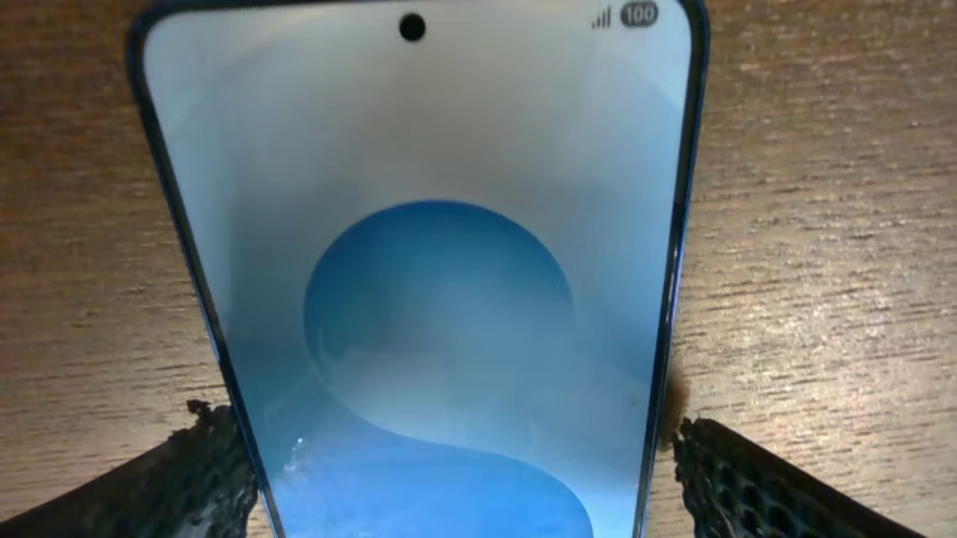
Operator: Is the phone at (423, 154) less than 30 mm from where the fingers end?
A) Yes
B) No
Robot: B)
